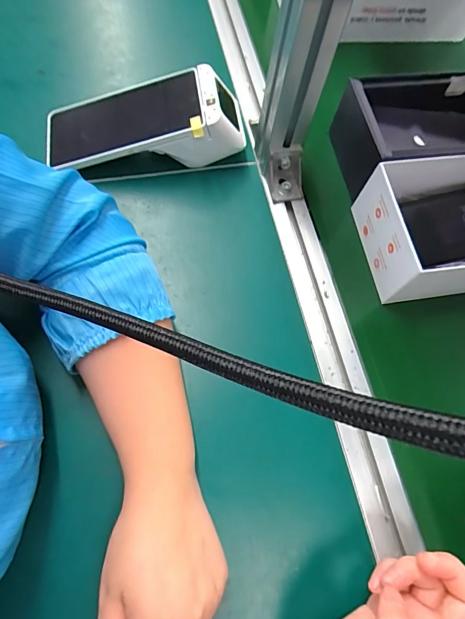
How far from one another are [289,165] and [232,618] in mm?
408

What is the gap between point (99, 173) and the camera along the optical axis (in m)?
0.414

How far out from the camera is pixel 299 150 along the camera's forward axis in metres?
0.406

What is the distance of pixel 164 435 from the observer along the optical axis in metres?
0.289

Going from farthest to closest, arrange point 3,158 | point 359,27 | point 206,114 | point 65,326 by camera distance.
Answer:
point 359,27 → point 206,114 → point 65,326 → point 3,158

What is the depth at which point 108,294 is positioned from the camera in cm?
29.2

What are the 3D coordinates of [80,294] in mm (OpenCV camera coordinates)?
(-115, -12, 294)

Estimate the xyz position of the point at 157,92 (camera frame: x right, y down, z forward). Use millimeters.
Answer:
(-78, -226, 402)

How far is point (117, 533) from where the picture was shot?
25.7cm

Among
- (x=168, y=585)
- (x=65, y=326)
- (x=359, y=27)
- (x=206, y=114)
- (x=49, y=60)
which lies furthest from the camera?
(x=359, y=27)

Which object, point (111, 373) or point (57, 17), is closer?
point (111, 373)

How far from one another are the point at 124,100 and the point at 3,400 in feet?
1.088

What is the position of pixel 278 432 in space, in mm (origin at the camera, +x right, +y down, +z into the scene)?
(41, 108, 341)

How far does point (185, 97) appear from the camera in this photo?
0.389 metres

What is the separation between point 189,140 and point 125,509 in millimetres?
327

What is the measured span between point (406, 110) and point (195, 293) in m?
0.330

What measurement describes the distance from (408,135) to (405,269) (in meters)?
0.187

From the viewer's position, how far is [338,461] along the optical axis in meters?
0.335

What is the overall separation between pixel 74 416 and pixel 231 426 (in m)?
0.134

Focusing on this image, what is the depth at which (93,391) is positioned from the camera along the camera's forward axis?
0.952 feet

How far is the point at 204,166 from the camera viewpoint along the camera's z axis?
0.429 meters

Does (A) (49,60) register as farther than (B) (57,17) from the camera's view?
No

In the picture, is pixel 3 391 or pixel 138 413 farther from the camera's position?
pixel 138 413
